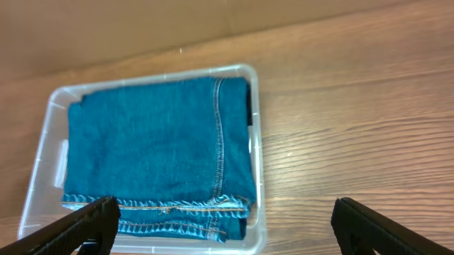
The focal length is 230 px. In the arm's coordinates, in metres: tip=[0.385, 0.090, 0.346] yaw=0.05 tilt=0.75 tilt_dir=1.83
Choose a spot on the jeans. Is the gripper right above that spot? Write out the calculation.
Jeans: at (148, 142)
Going straight down, the gripper lands at: (257, 201)
Gap right in the image ≈ -0.173 m
Gap up in the image ≈ 0.090 m
Image right, in the arm's axes = (cos(yaw), sin(yaw)) = (cos(0.05), sin(0.05)) = (0.999, 0.050)
Image up, in the arm's axes = (-sin(yaw), cos(yaw)) = (-0.050, 0.999)
Move = gap right * image right + gap up * image up = -0.173 * (0.999, 0.050) + 0.090 * (-0.050, 0.999) = (-0.177, 0.081) m
New position = tip + move = (0.385, 0.090) + (-0.177, 0.081) = (0.208, 0.171) m
Distance to move = sqrt((-0.177)^2 + 0.081^2) = 0.195 m
Lined up (within 0.02 m)? 0.195 >= 0.02, so no
